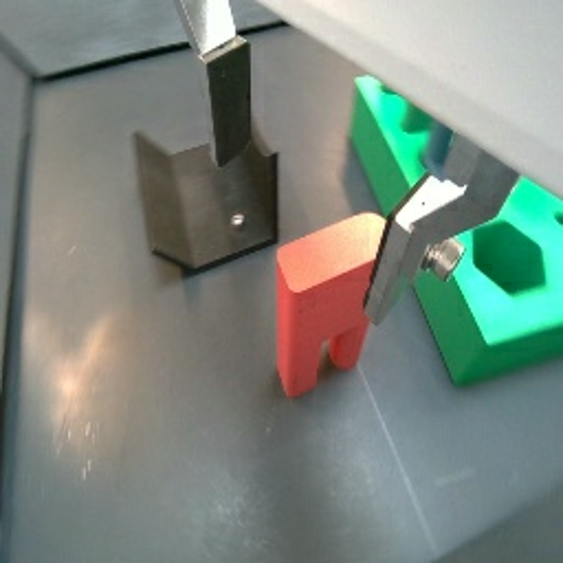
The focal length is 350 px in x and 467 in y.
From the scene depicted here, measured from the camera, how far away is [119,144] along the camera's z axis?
0.378 metres

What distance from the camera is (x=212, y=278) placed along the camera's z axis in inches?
11.65

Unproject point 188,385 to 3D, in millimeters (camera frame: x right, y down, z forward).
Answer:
(-64, 56, 253)

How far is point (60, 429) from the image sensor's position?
0.239m

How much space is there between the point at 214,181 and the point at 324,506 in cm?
23.7

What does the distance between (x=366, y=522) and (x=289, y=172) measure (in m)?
0.246

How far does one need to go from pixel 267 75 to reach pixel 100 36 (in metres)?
0.219

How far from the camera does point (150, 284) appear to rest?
0.964ft

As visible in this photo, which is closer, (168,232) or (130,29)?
(168,232)

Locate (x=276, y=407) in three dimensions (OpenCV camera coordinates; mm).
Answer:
(1, 66, 245)

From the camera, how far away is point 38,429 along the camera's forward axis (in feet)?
0.786

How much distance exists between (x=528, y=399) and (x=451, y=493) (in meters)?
0.084

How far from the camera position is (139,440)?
0.236 metres

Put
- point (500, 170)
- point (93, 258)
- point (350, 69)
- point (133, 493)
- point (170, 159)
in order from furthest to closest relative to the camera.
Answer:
1. point (350, 69)
2. point (170, 159)
3. point (93, 258)
4. point (133, 493)
5. point (500, 170)

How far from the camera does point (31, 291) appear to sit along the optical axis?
0.292 metres

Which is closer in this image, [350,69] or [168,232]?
[168,232]

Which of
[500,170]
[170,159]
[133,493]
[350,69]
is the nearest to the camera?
[500,170]

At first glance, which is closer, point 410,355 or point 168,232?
point 410,355

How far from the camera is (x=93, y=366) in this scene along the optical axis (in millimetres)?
261

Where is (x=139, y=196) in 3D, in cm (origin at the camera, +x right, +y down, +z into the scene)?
(-13.5, -6.5, 34.2)

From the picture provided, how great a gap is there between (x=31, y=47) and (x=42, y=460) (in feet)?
1.286

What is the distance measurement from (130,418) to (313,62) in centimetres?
38.6

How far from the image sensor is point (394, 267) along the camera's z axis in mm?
110
